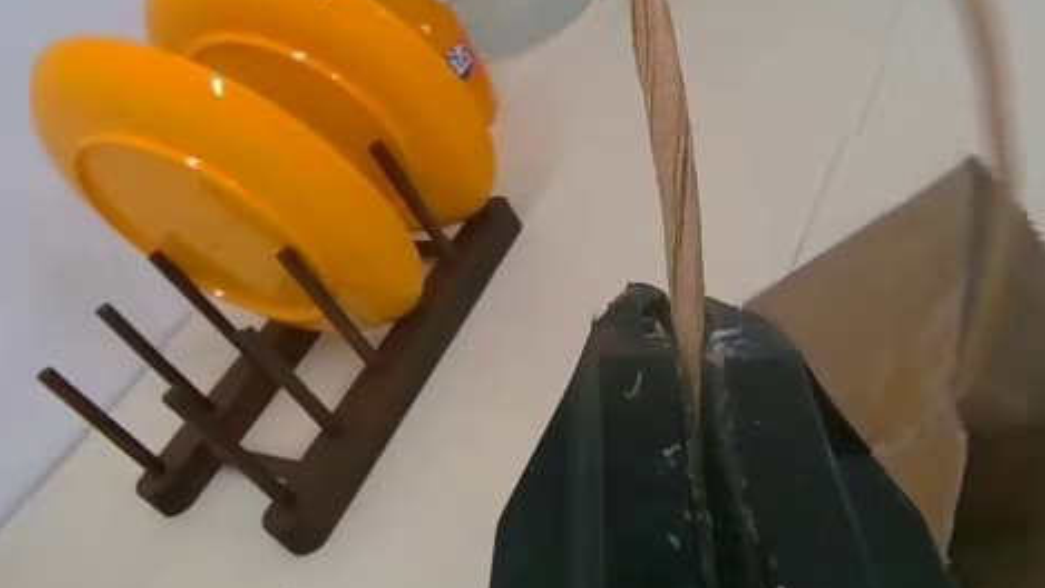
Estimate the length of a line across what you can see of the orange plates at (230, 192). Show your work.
Physical size ≈ 18.0 cm
Edges: (33, 66), (410, 307)
Size in the image = √((410 − 33)² + (307 − 66)²) = 447 px
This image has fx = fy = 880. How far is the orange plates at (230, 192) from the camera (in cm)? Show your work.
Depth = focal length × physical size / size in the image = 880 × 18.0 / 447 = 35.4 cm
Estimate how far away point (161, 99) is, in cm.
32.6
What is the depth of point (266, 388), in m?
0.459
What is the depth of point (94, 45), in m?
0.327
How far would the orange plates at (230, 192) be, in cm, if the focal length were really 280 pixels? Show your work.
Depth = focal length × physical size / size in the image = 280 × 18.0 / 447 = 11.3 cm
